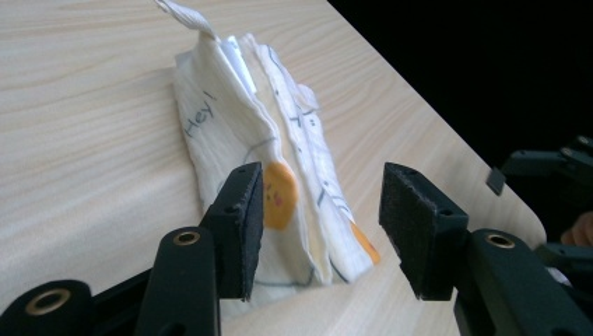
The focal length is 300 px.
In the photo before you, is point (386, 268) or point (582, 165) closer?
point (386, 268)

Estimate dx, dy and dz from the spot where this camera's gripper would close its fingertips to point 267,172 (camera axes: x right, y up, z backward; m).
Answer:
(-0.024, 0.004, -0.030)

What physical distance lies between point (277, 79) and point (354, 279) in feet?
0.381

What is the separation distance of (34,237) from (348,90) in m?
0.281

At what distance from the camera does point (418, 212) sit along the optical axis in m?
0.078

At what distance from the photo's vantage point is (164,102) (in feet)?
0.669

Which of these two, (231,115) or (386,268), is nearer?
(231,115)

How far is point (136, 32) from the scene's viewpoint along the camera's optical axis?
0.224 m

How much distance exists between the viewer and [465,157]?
365 mm

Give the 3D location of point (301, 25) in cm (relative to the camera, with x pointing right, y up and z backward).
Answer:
(0.7, 16.3, -34.8)

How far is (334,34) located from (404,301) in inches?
12.19

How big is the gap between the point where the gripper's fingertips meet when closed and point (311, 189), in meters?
0.036

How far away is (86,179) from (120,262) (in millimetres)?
48

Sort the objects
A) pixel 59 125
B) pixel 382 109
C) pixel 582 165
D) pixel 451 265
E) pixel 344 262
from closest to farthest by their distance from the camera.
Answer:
pixel 451 265 < pixel 344 262 < pixel 59 125 < pixel 582 165 < pixel 382 109

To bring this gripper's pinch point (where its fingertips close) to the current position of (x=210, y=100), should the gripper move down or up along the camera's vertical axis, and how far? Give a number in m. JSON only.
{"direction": "up", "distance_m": 0.045}

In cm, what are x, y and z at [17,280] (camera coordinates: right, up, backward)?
(-11.4, -4.6, -12.3)

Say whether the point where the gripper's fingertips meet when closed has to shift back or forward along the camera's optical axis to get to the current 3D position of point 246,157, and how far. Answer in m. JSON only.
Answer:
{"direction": "forward", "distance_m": 0.049}

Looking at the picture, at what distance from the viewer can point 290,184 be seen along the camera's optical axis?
0.463 ft

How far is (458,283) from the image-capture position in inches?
2.90

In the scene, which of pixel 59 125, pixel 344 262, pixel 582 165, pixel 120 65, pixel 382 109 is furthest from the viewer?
pixel 382 109

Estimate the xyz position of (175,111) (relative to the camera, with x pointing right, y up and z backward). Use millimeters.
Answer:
(-81, 38, -204)

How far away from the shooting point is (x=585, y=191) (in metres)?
0.246

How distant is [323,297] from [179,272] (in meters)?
0.143

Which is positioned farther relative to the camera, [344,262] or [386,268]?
[386,268]

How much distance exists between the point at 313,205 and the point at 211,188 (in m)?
0.063

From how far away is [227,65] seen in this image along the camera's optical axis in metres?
0.163

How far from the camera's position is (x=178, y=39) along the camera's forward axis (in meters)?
0.242
